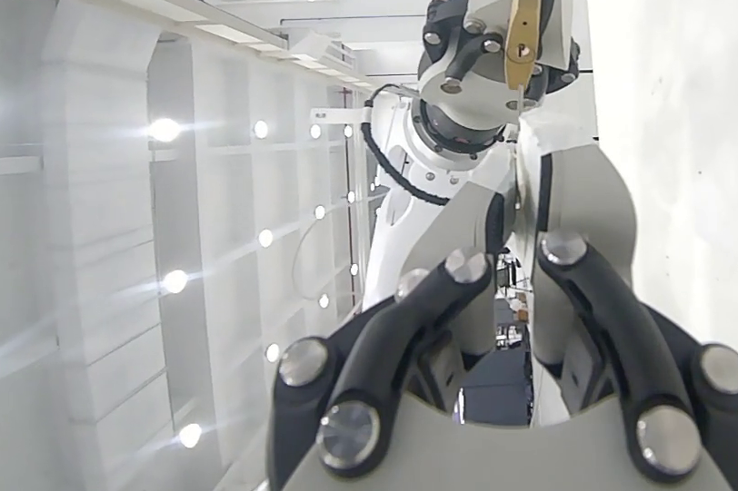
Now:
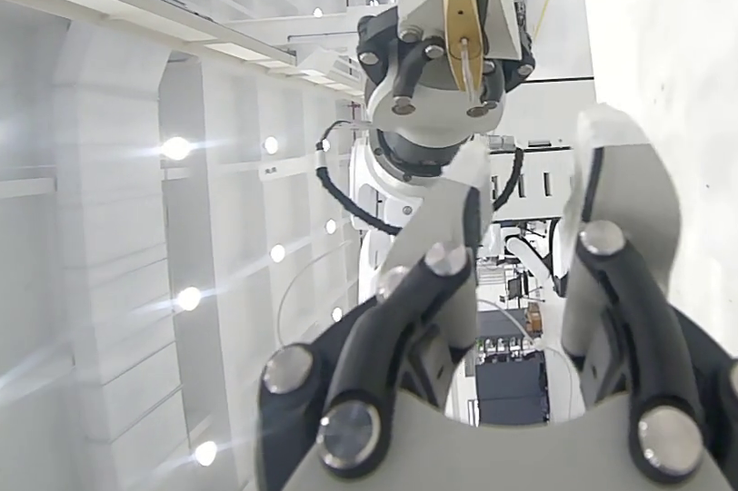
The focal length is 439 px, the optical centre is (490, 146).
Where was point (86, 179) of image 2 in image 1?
[73, 158]
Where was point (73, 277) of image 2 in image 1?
[58, 256]
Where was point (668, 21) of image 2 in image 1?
[668, 18]
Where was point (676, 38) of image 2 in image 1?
[675, 35]
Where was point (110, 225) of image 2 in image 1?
[97, 205]
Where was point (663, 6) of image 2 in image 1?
[664, 5]
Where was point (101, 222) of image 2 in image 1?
[88, 202]
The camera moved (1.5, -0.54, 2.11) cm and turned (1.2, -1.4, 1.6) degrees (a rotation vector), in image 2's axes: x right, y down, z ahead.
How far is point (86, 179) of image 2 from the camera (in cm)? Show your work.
In image 1: (73, 158)
Lens distortion: too large to triangulate
Depth ≈ 288.5 cm
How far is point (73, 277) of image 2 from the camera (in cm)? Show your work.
In image 1: (58, 256)
Lens distortion: too large to triangulate
Depth ≈ 282.8 cm
